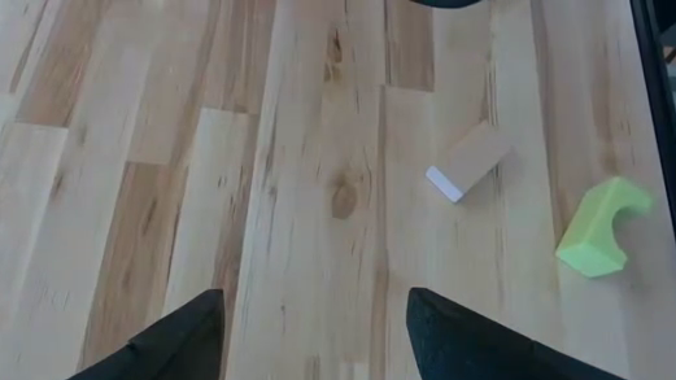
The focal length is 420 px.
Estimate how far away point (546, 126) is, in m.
0.331
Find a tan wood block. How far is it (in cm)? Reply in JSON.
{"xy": [469, 164], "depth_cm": 29.9}
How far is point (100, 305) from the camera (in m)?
0.262
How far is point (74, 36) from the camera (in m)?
0.318
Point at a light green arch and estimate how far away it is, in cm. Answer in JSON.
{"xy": [602, 227], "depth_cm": 27.5}
